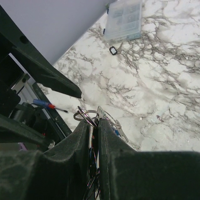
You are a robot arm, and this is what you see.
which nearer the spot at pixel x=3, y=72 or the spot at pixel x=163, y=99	spot at pixel x=3, y=72
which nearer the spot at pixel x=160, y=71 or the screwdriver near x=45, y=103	spot at pixel x=160, y=71
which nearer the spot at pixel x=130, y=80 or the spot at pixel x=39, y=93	spot at pixel x=130, y=80
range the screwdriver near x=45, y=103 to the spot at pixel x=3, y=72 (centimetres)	45.3
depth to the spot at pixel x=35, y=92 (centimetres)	71.9
